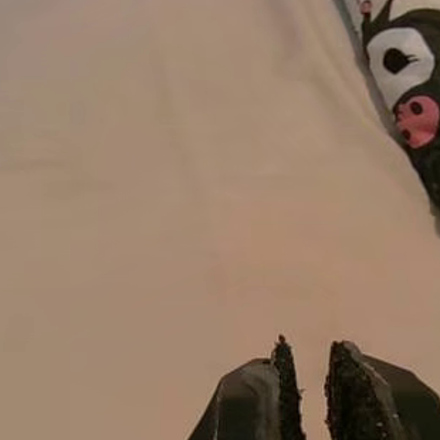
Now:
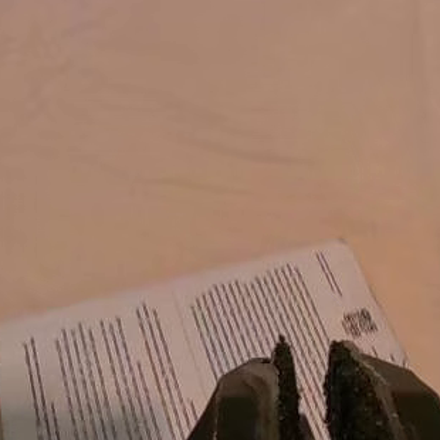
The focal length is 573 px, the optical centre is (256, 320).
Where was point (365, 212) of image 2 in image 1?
[130, 202]
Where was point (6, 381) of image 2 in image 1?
out of view
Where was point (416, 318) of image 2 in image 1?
[201, 289]
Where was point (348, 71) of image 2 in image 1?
[85, 70]
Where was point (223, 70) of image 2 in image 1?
out of view
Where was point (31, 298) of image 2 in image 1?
out of view
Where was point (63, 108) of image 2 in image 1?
out of view
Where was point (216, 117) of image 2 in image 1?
out of view
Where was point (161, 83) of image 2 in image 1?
out of view
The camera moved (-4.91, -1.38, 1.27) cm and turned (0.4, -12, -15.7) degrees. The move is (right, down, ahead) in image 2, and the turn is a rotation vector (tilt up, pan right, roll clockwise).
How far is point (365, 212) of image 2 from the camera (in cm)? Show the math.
Match in image 1: (130, 202)
Lens distortion: small
With the camera's turn undone = (130, 202) rotated by (-0.4, 12, 15.7) degrees = (286, 195)
Disparity in x = 286 - 365 = -79 px
Pixels from centre = 286 - 256 = 30 px
Depth = (focal length × move right - pixels from centre × move ahead) / disparity = (573 × (-4.91) - 30 × 1.27) / (-79) = (-2813.43 - 38.1) / (-79) = -2851.53 / (-79) = 36.1 cm
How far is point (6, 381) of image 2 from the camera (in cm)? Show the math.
Match in image 1: out of view, so can't triangulate
Depth by eye ≈ 28.4 cm
